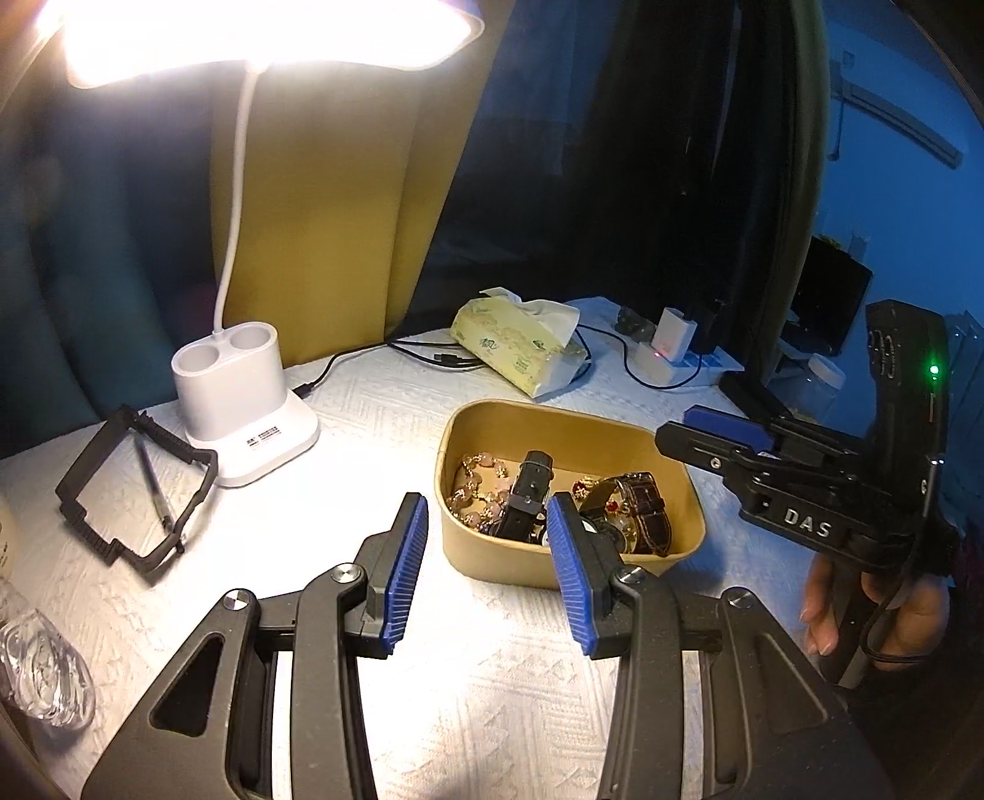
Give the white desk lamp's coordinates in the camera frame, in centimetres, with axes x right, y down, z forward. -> -18.3, 0.6, 23.8
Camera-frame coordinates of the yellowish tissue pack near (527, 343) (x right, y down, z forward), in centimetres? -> 3.7, -5.4, 34.5
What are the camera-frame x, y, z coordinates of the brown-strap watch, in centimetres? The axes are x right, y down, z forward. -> 8.3, 5.5, 18.5
